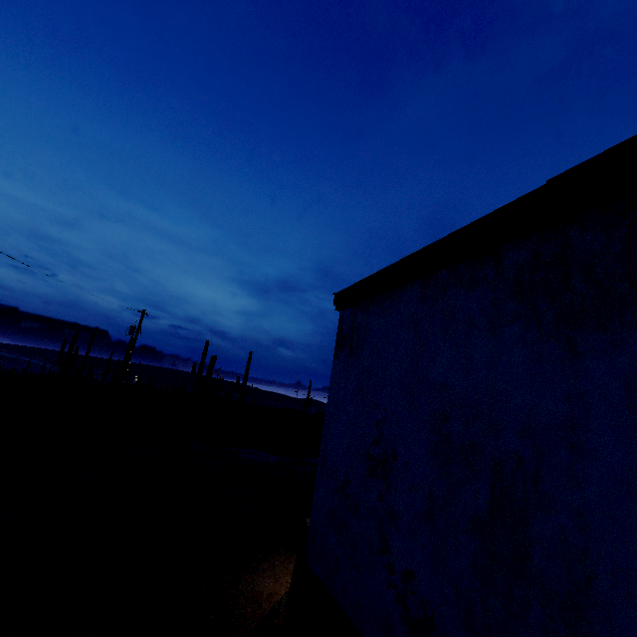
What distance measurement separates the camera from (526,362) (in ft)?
6.59

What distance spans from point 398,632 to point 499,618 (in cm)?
97

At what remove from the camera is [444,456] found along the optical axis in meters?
2.39

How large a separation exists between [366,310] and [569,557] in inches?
110

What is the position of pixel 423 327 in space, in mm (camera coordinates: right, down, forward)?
(971, 87, 2945)

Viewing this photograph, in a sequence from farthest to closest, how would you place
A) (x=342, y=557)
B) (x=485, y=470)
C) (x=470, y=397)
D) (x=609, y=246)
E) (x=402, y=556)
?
(x=342, y=557), (x=402, y=556), (x=470, y=397), (x=485, y=470), (x=609, y=246)

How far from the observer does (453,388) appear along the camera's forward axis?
247 centimetres

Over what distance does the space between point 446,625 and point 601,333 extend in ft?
6.74

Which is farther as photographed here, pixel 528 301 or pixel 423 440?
pixel 423 440

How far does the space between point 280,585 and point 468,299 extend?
5.06 m

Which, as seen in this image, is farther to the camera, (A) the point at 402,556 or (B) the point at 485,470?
(A) the point at 402,556

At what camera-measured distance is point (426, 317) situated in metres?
2.95

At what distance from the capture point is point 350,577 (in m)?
3.01

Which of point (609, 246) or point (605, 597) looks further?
point (609, 246)

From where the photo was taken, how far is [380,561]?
2715 millimetres

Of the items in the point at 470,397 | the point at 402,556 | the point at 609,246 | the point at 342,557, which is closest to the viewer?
the point at 609,246

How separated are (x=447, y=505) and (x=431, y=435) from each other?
0.48 m

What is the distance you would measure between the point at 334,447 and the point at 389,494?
3.67 feet

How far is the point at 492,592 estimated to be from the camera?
73.2 inches

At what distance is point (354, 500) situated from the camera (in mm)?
3246

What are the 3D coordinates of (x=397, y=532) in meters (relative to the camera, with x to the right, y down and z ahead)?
(0.65, 1.77, 2.62)

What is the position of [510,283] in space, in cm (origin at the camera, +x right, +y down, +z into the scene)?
(135, -25, 225)

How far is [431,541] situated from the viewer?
7.59 feet
